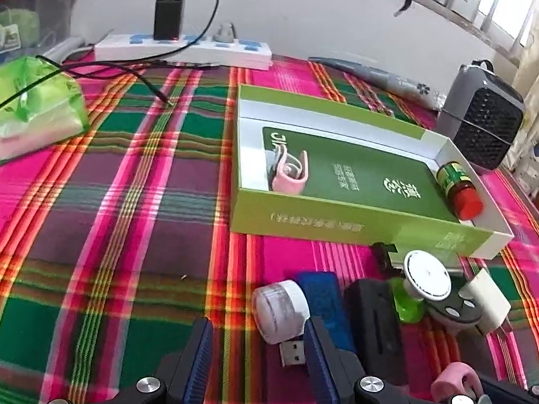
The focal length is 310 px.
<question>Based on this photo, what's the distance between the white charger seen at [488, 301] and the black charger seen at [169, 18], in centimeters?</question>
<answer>47.5 centimeters</answer>
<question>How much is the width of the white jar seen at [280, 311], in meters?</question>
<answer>0.025 meters</answer>
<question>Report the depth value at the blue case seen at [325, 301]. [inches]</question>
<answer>5.9 inches</answer>
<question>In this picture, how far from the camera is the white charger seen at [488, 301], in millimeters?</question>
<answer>166 millimeters</answer>
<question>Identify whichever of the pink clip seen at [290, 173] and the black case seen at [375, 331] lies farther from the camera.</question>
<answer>the pink clip</answer>
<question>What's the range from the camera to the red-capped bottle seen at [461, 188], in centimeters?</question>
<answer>23.8 centimeters</answer>
